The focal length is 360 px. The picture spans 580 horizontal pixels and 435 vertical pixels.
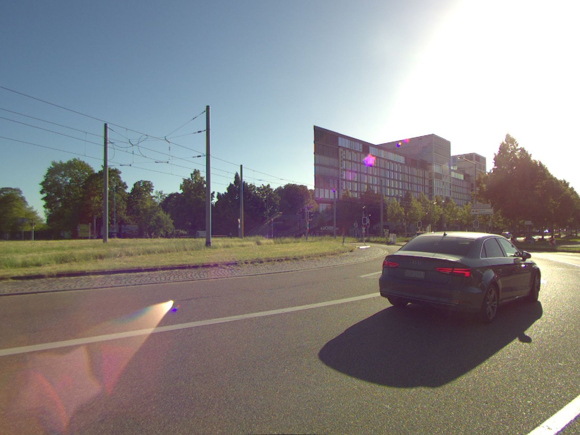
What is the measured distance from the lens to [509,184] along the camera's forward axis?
47960mm

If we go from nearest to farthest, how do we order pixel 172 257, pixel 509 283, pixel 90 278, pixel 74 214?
pixel 509 283, pixel 90 278, pixel 172 257, pixel 74 214

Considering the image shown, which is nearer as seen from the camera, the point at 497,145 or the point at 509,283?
the point at 509,283

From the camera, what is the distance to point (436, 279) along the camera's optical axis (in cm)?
519

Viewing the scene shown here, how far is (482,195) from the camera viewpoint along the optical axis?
5004 cm

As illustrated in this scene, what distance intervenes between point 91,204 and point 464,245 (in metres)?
81.2

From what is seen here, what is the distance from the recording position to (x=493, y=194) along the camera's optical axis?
49415 mm

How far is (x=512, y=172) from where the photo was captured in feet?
161

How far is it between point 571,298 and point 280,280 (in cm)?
623

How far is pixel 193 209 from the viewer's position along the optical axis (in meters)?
65.9

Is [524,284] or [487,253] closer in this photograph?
[487,253]

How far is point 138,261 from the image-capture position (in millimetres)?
11056

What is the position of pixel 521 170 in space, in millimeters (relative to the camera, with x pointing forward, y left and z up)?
(48269, -31043, 6006)

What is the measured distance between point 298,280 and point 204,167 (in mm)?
15023

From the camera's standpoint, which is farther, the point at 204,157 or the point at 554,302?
the point at 204,157

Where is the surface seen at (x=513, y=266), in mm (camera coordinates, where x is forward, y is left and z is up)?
(6398, -3972, -851)

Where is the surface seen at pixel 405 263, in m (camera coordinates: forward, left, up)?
(5.40, -1.73, -0.67)

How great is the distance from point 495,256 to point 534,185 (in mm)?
52476

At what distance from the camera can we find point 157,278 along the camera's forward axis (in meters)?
9.16

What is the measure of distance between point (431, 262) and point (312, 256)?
9.83 metres

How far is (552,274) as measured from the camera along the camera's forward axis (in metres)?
10.7

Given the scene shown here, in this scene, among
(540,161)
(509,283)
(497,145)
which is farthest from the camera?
(497,145)

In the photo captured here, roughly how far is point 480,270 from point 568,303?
2.79 m
